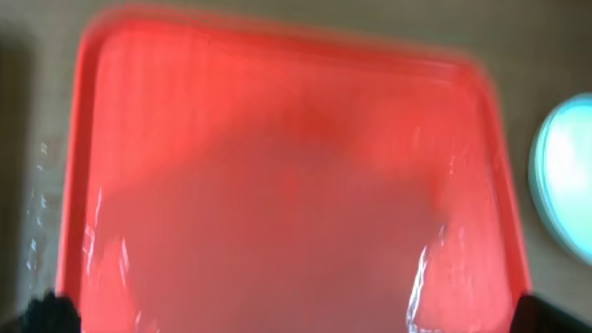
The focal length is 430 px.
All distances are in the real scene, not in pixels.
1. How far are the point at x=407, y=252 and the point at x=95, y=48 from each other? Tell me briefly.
The point at x=407, y=252 and the point at x=95, y=48 are 320mm apart.
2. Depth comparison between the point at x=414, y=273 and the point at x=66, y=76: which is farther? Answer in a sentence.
Of the point at x=414, y=273 and the point at x=66, y=76, the more distant from the viewpoint is the point at x=414, y=273.
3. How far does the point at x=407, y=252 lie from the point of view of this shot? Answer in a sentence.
From where the picture was taken, the point at x=407, y=252 is about 398mm away.
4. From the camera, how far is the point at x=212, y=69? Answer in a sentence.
Along the camera's viewing axis, the point at x=212, y=69 is 380mm out.
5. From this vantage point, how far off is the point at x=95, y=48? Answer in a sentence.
In camera coordinates, the point at x=95, y=48 has a depth of 346mm.
